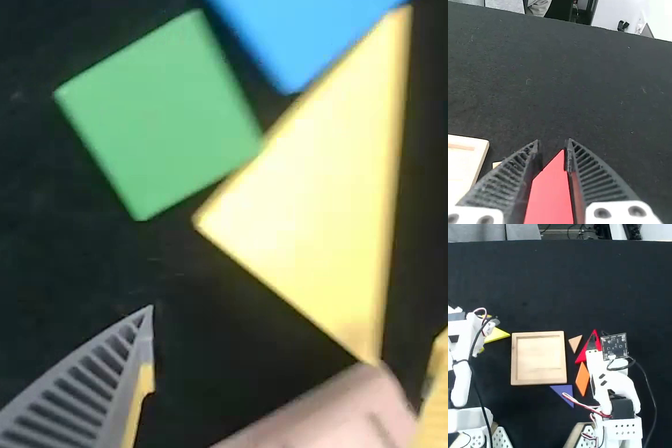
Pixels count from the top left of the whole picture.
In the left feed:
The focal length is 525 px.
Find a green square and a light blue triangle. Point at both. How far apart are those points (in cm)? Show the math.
Green square: at (159, 113), depth ≈ 12.1 cm
Light blue triangle: at (294, 17), depth ≈ 12.3 cm
Gap in the image plane ≈ 3.9 cm
Depth gap = 12.3 − 12.1 = 0.2 cm
Straight-line distance = √(gap in the image plane² + depth gap²) = √(3.9² + 0.2²) = 3.9 cm
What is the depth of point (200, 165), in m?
0.13
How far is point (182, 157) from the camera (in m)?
0.13
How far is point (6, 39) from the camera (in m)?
0.12
